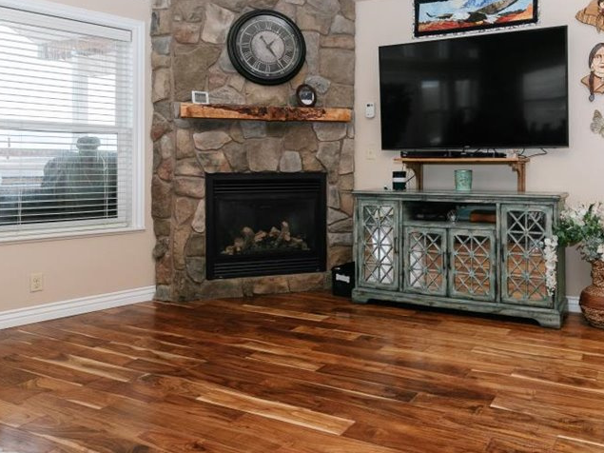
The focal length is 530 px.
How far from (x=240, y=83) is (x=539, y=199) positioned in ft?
8.06

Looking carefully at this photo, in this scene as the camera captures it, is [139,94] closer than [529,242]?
No

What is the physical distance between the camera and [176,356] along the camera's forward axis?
307 centimetres

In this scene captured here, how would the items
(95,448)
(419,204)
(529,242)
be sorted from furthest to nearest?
1. (419,204)
2. (529,242)
3. (95,448)

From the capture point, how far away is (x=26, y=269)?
3.91 metres

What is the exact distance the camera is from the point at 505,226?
3401mm

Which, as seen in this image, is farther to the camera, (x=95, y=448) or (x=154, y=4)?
(x=154, y=4)

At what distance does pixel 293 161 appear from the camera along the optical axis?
444 cm

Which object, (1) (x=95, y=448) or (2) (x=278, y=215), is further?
(2) (x=278, y=215)

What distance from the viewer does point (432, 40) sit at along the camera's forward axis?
12.8 ft

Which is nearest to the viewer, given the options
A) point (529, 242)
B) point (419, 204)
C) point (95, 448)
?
point (95, 448)

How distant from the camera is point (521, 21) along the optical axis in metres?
3.66

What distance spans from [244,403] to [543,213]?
7.05ft

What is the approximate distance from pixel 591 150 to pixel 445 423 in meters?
2.40

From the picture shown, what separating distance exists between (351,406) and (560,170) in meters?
2.40

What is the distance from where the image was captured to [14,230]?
3910 mm

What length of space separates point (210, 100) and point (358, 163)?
1.32 m

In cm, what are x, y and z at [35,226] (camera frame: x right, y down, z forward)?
(-175, -2, 401)

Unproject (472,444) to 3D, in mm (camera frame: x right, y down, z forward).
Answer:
(629, 796, 1907)

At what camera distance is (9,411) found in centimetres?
251

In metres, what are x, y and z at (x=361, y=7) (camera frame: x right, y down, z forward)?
(0.54, -1.91, 4.51)

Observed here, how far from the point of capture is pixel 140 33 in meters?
4.18

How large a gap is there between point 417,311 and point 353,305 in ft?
1.62
